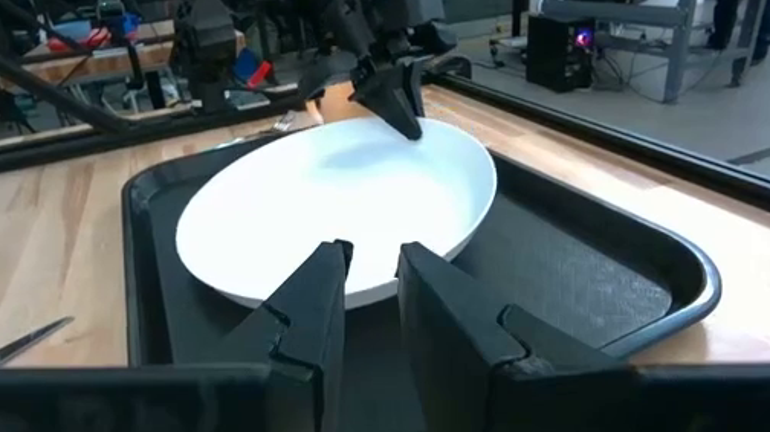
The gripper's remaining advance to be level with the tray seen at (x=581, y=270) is 204 millimetres.
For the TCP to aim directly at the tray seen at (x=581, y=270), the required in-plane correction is 160 millimetres to the right and 121 millimetres down.
